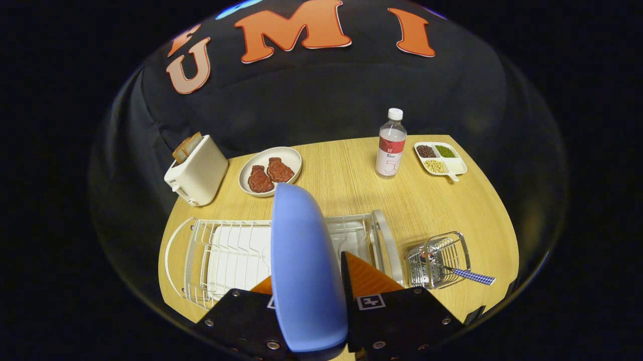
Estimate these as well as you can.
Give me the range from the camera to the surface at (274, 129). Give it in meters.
That's 0.547 meters.
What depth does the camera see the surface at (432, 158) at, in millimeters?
I'd estimate 393 millimeters.
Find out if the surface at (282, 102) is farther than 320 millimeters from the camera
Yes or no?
yes
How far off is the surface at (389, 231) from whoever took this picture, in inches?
Approximately 7.4 inches.
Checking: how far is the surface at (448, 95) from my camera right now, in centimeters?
38.1 centimeters, roughly.
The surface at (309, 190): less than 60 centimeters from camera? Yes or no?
yes
